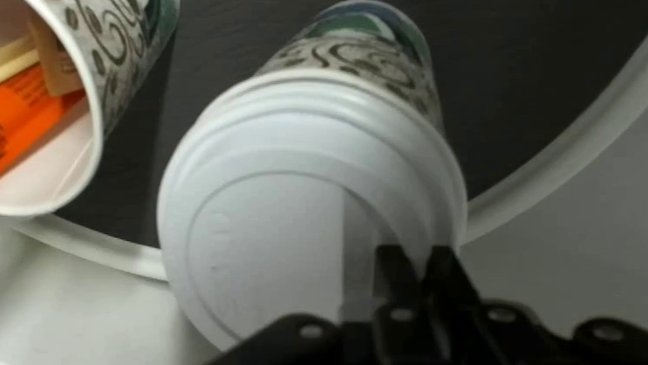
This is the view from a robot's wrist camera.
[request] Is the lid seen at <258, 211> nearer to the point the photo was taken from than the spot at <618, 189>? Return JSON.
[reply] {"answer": true}
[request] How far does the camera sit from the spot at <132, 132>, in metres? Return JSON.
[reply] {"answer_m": 0.325}
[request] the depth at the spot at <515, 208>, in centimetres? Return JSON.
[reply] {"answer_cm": 30.4}
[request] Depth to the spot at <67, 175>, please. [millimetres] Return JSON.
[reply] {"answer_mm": 220}
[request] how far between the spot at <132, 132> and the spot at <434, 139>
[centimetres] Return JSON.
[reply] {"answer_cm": 19.9}
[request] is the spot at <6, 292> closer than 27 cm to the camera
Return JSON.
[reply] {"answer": false}
